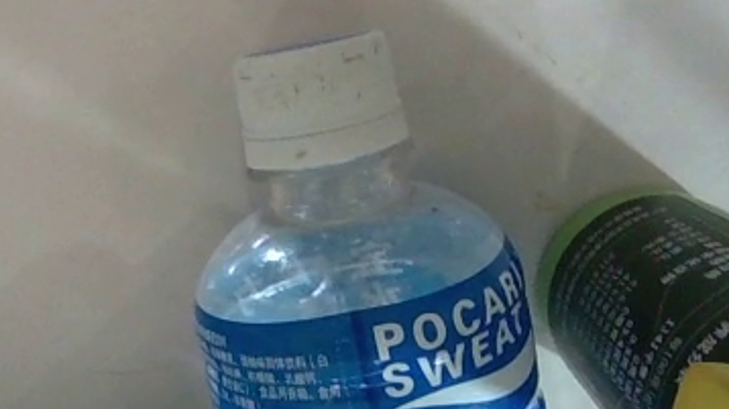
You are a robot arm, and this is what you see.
[request] Quick one: tapping the green-and-black bottle at (673, 281) to move it farther from the blue-labelled bottle at (377, 395). left or right side, as seen in the image?
[reply] left
[request] If the left half of the photo were blacked out, could you still see the green-and-black bottle at (673, 281)?
[reply] yes
